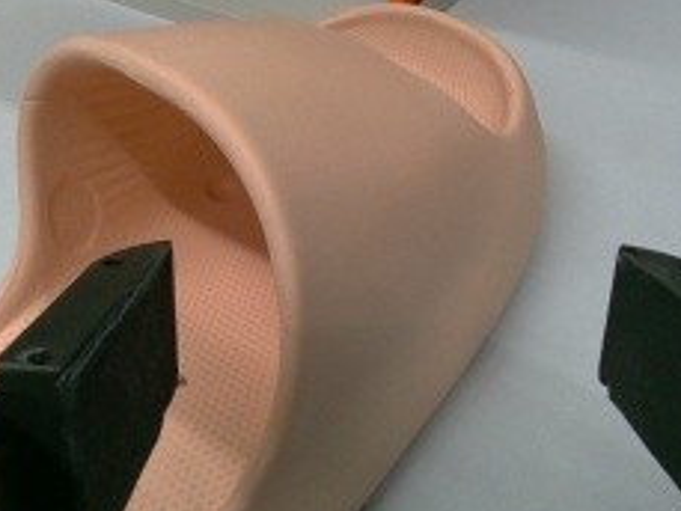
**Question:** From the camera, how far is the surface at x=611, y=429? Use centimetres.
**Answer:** 15.1

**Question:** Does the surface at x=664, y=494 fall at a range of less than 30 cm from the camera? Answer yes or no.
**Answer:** yes

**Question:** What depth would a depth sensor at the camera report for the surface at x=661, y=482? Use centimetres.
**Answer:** 14.2

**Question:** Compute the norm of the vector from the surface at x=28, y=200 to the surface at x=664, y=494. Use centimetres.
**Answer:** 15.8

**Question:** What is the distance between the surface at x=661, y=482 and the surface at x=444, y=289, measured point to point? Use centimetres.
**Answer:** 6.3

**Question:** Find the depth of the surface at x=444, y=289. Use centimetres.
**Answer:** 13.7

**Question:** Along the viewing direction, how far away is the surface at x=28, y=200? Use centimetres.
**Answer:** 15.2

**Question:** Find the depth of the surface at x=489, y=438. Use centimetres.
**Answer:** 15.1

